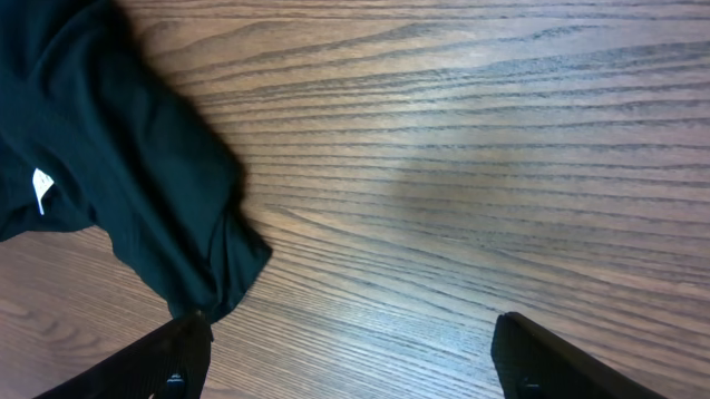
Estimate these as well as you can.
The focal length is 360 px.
range the surface at column 273, row 354 to the surface at column 664, row 270: 25.2 cm
spatial distance the surface at column 676, row 272 to the surface at column 278, row 308: 23.7 cm
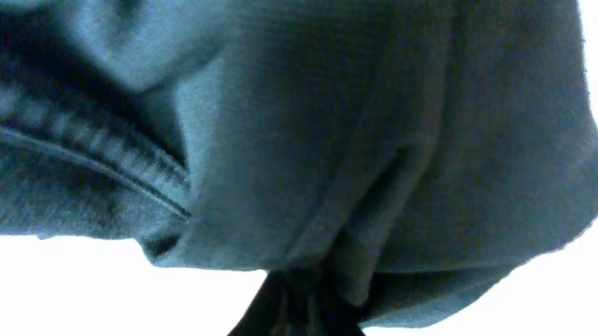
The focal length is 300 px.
range the surface at column 177, row 320 to the surface at column 342, row 304: 17.3 cm
spatial distance the surface at column 34, row 273 to the surface at column 227, row 288: 21.6 cm
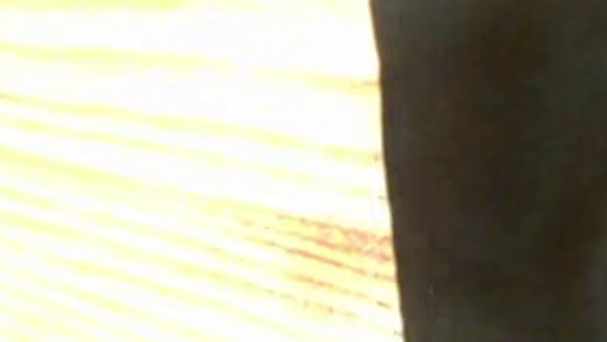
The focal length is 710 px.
range the surface at column 501, row 33 to the surface at column 508, row 279: 5.1 cm
spatial distance the surface at column 18, row 264 to the surface at column 529, row 186: 12.7 cm
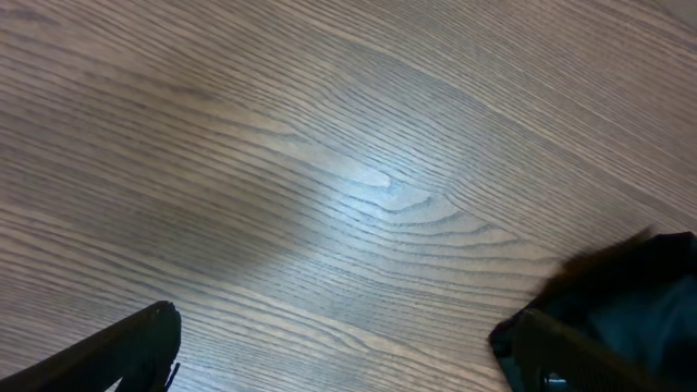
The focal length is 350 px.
range the surface at column 449, row 34 to the surface at column 266, row 74: 15.1 cm
spatial distance the surface at column 246, row 68 to the surface at column 243, row 51: 1.2 cm
